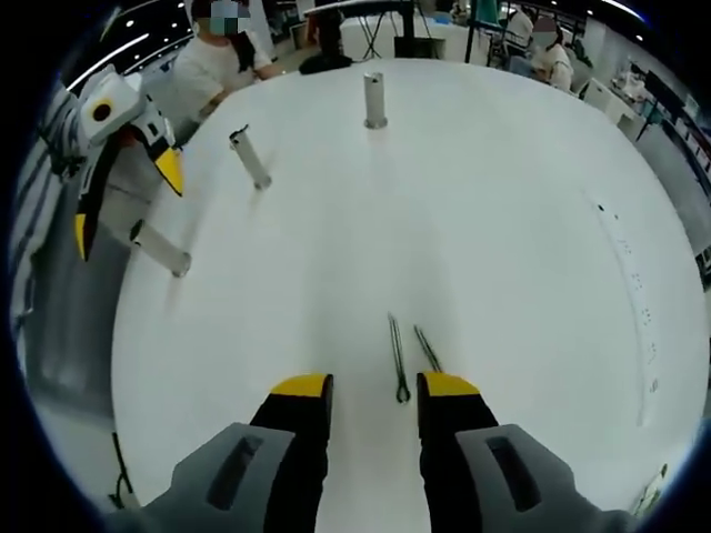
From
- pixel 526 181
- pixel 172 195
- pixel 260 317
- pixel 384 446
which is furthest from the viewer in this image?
pixel 172 195

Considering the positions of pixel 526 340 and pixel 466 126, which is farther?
pixel 466 126

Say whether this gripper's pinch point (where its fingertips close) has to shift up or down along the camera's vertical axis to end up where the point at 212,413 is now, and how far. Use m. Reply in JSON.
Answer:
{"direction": "down", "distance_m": 0.037}

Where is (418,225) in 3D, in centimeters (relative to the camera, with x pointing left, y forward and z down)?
(-3.6, 16.5, -3.3)

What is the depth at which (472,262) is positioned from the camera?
149mm

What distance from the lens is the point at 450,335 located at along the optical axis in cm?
13.1

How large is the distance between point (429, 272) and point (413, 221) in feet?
0.136

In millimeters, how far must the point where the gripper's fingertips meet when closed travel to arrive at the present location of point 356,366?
13

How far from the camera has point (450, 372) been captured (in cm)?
12.2

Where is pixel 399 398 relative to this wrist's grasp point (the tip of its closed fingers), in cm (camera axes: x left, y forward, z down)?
(-1.4, -0.7, 0.9)

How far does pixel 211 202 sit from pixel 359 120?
189 mm

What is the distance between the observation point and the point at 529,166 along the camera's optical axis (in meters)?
0.190

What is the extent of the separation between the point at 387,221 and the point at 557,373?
0.166m

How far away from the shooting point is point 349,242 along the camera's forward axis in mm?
163

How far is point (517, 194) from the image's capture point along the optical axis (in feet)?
0.568

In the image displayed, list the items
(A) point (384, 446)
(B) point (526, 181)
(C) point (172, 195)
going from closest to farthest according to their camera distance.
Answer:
(A) point (384, 446), (B) point (526, 181), (C) point (172, 195)

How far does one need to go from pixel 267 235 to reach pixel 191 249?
3.41 inches

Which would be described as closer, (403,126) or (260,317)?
(260,317)

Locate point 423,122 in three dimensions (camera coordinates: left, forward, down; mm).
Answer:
(-64, 226, -171)

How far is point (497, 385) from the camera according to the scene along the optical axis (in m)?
0.114

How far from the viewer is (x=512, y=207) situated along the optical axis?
0.549 ft

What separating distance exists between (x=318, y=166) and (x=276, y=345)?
16.1 cm

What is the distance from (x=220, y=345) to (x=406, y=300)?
0.431 ft

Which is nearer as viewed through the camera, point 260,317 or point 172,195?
point 260,317

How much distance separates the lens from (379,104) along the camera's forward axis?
0.653 feet

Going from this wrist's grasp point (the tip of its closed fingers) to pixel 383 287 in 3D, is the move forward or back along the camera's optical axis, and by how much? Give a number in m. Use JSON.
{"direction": "forward", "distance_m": 0.022}

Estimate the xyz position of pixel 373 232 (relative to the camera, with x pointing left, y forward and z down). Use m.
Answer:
(-0.004, 0.165, -0.028)
